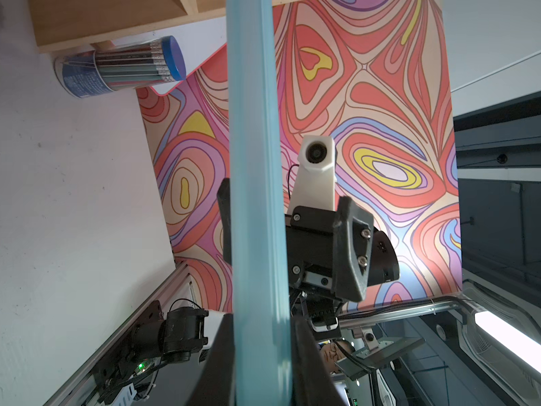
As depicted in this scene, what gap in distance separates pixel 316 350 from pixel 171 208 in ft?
2.473

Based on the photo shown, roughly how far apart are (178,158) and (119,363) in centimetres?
51.0

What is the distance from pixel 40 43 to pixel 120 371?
486 millimetres

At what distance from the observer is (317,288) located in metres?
0.204

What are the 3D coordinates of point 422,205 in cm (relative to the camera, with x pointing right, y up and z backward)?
(49.2, -0.7, -72.9)

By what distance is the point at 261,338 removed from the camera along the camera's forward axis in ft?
0.237

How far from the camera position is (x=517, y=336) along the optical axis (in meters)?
0.578

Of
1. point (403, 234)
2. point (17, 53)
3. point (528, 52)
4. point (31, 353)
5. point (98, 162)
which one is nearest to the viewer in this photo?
point (17, 53)

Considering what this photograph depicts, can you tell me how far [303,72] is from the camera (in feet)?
2.251

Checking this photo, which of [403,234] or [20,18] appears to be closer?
[20,18]

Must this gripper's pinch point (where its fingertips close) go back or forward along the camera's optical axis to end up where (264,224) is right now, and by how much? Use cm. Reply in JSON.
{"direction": "back", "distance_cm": 1.9}

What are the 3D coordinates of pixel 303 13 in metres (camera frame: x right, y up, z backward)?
(0.099, 0.529, -0.667)

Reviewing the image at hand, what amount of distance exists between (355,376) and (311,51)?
2.792ft

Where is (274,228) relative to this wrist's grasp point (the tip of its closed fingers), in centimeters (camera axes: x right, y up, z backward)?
(0.0, 4.1, 1.8)

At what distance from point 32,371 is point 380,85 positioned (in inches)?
36.40

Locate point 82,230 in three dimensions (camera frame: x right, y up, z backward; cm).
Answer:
(-32.4, -4.4, -39.6)

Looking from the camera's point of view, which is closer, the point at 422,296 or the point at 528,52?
the point at 422,296

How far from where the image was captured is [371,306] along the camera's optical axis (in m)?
0.787

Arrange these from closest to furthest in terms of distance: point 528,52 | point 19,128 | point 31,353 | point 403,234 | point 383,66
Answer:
point 31,353, point 19,128, point 383,66, point 403,234, point 528,52

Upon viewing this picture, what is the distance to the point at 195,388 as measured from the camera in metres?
0.062

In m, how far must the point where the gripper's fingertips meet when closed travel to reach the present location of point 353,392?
1.457

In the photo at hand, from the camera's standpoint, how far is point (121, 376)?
40.9cm

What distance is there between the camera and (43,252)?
1.073ft

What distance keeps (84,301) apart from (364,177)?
735mm

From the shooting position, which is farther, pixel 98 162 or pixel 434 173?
pixel 434 173

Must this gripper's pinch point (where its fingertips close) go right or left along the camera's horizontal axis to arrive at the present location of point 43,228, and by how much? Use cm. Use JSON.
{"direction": "left", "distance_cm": 32.9}

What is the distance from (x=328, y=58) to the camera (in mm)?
681
